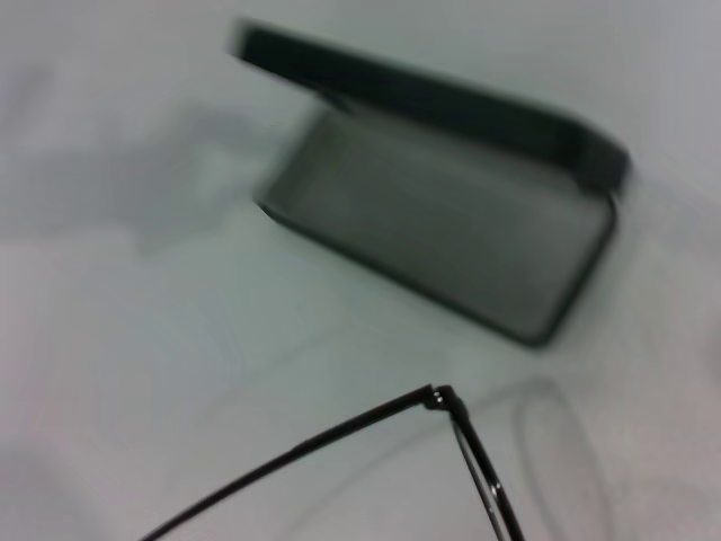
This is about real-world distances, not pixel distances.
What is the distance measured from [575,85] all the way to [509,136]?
4.87 inches

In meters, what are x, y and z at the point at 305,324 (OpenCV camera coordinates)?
(-0.031, 0.026, 0.335)

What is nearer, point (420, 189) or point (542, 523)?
point (542, 523)

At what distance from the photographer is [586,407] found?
27.0 cm

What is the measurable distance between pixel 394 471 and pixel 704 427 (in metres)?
0.120

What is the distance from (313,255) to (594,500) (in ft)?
0.572

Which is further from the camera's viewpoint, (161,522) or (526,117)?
(161,522)

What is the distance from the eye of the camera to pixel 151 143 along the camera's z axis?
436mm

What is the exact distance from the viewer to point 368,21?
1.333 ft

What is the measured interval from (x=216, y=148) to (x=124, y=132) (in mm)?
81

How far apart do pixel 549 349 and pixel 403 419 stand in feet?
0.225

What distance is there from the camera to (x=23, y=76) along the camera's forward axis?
0.526m

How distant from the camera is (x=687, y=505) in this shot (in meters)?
0.243

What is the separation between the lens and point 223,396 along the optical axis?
0.335 m

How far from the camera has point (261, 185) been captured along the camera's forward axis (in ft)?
1.262

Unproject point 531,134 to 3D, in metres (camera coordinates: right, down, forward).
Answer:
(0.054, -0.046, 0.227)

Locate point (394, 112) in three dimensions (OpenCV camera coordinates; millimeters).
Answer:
(10, -60, 256)

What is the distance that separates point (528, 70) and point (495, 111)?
0.130m

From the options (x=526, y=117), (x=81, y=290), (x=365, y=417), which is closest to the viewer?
(x=526, y=117)

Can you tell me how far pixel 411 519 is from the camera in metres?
0.276

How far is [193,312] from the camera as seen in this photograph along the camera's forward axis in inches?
14.33

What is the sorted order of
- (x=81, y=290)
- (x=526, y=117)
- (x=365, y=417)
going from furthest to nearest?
(x=81, y=290) → (x=365, y=417) → (x=526, y=117)
